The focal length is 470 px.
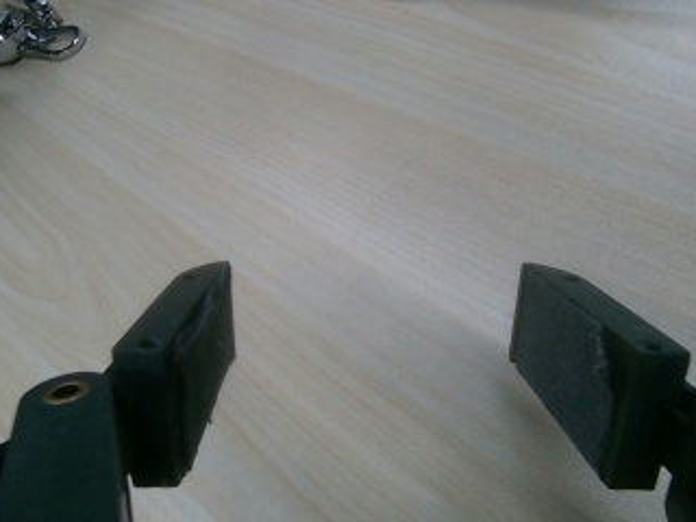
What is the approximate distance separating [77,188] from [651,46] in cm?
23.1

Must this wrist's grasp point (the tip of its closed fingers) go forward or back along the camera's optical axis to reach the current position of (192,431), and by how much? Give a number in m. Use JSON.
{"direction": "back", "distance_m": 0.040}

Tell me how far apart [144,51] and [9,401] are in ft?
0.585

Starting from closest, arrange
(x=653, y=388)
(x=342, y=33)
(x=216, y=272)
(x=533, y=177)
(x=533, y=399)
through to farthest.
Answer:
(x=653, y=388) < (x=216, y=272) < (x=533, y=399) < (x=533, y=177) < (x=342, y=33)

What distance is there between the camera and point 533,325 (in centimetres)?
9.3

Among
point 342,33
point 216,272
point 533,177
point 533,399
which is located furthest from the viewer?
point 342,33

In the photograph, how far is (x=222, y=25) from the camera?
0.232m

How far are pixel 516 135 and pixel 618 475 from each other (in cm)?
11.4

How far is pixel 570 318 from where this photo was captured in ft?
0.266

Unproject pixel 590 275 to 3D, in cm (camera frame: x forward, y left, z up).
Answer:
(13.3, -6.7, -0.4)

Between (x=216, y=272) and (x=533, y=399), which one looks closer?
(x=216, y=272)

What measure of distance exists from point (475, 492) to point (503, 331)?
4.2 cm

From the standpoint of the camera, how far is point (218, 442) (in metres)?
0.139

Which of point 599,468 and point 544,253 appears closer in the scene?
point 599,468

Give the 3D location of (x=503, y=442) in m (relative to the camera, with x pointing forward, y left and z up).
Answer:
(0.120, -0.039, -0.046)

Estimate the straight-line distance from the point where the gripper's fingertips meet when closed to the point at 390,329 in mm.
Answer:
32

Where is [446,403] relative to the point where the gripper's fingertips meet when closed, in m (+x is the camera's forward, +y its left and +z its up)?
(0.015, -0.022, -0.032)

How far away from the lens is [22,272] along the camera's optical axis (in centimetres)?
19.4

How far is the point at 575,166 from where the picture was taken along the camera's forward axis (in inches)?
5.82

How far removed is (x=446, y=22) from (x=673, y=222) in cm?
11.4

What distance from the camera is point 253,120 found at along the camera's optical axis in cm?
19.6

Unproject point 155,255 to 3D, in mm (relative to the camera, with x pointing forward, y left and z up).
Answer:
(178, 74, 2)

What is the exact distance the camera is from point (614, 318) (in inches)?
2.95

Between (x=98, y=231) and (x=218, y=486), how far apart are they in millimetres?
117

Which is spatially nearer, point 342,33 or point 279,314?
point 279,314

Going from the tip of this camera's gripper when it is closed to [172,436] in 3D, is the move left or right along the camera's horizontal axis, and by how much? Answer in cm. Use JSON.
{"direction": "left", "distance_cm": 3.0}

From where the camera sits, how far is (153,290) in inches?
6.74
